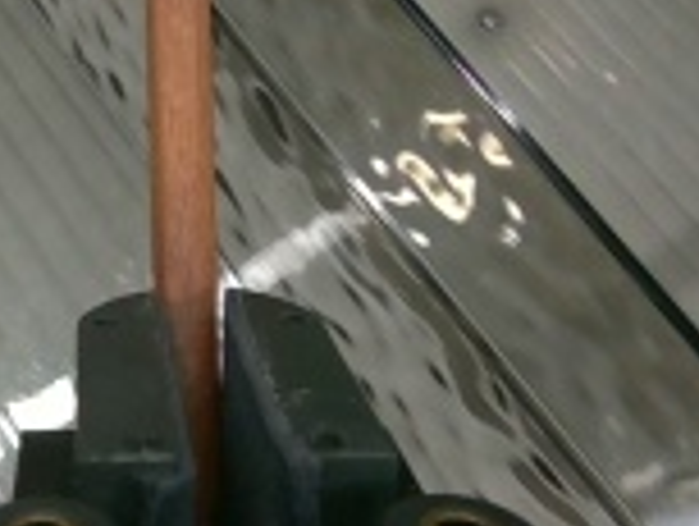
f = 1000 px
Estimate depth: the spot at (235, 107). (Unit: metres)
Approx. 0.210 metres
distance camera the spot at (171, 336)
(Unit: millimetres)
Approx. 91 millimetres
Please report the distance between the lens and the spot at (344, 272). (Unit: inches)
Approx. 8.2 inches
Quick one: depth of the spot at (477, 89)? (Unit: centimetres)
Approx. 20.4 centimetres
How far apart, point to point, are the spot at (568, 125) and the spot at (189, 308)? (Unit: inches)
Approx. 8.9 inches
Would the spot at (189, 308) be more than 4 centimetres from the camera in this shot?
Yes
